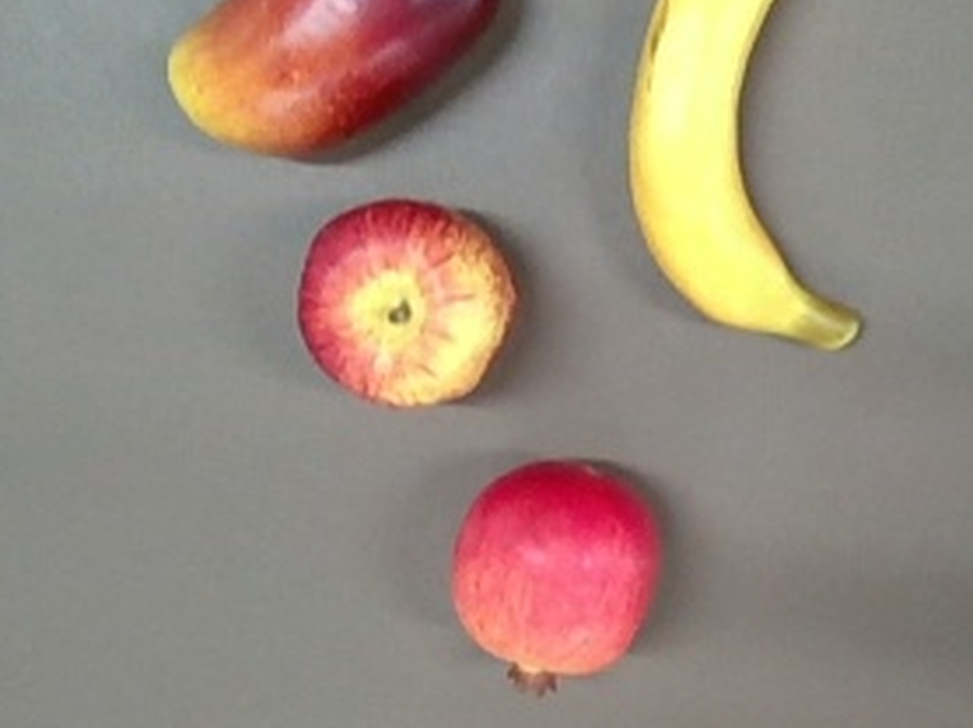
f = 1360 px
### In terms of width, is the red pomegranate larger than 1 inch?
A) Yes
B) No
A)

### Which direction, right or left, would a robot push the red pomegranate to get it to the yellow banana?
A) left
B) right
B)

### Going by the photo, to move the small red apple to where the yellow banana is, would you go right or left?
A) right
B) left
A)

### Horizontally in the photo, is the path from the yellow banana to the red-yellow mango-like fruit @ <341, 22> to the right or to the left?
A) left
B) right
A)

